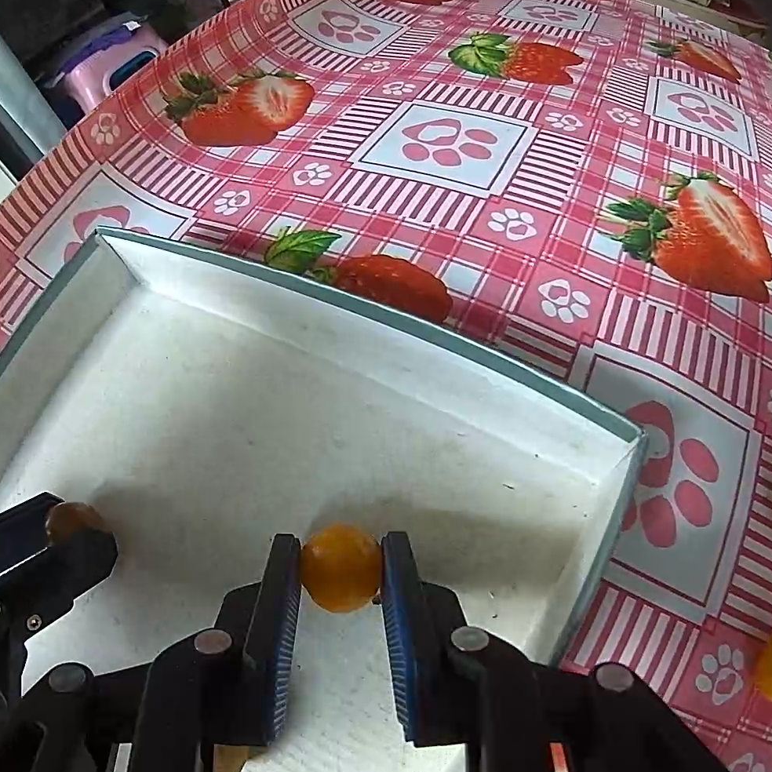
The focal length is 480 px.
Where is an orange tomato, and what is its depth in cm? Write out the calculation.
Pixel: (342, 559)
Opposite edges: (340, 523), (340, 612)
Size in pixels = 612 - 523 = 89 px
Actual size ~ 2.2 cm
Depth = focal length * actual size / size in pixels = 480 * 2.2 / 89 = 11.9 cm
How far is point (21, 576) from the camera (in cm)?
10.7
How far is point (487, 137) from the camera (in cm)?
19.5
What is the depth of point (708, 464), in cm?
11.8
